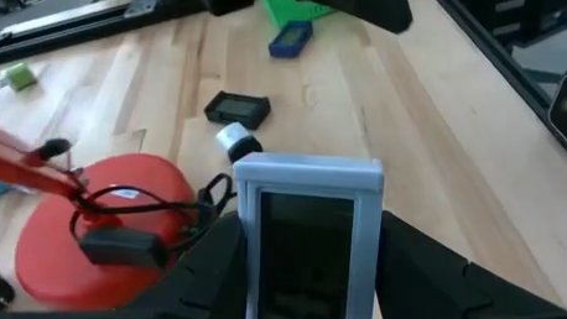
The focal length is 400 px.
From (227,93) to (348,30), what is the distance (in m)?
0.18

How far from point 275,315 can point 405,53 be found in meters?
0.39

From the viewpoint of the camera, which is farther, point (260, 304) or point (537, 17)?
point (537, 17)

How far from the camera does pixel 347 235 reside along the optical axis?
0.294 feet

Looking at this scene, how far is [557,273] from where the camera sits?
0.24 metres

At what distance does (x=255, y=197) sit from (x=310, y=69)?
1.228 feet

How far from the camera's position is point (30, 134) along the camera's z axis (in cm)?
48.3

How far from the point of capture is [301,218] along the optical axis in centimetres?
9.2

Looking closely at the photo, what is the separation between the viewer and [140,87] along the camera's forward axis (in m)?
0.51

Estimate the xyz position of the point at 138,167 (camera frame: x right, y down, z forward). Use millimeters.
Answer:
(-127, 7, 347)

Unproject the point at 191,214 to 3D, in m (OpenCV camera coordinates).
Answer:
(-0.073, 0.043, 0.315)

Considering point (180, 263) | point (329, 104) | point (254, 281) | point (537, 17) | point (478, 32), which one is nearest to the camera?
point (180, 263)

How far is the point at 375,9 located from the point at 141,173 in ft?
0.75

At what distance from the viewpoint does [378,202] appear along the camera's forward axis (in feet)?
0.28

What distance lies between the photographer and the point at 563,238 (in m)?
0.25

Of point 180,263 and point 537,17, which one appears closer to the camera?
point 180,263

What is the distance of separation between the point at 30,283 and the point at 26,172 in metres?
0.12

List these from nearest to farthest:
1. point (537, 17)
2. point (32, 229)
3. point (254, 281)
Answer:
point (254, 281), point (32, 229), point (537, 17)

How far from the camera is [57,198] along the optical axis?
34.1 cm

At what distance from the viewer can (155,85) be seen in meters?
0.50

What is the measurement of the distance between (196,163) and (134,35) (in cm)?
35.4

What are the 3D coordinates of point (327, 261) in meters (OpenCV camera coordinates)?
(0.010, 0.023, 0.092)

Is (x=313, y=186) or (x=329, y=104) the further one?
(x=329, y=104)
